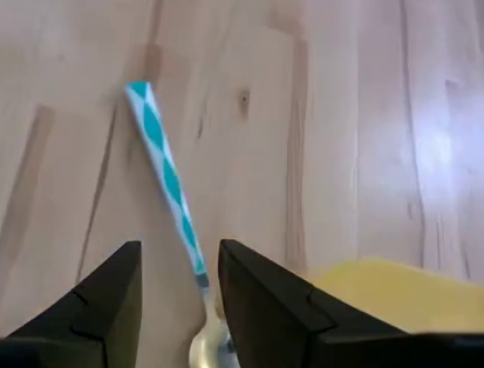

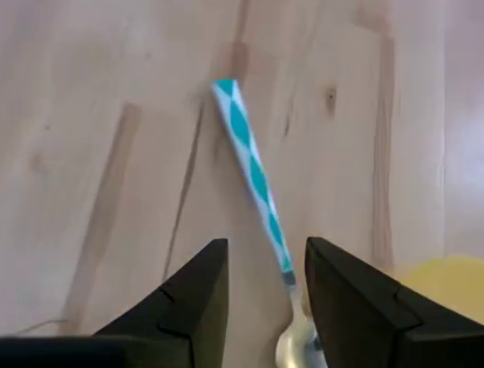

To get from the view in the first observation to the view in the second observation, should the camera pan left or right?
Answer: left
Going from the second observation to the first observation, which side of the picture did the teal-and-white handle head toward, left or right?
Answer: left
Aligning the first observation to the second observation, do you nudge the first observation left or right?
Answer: right
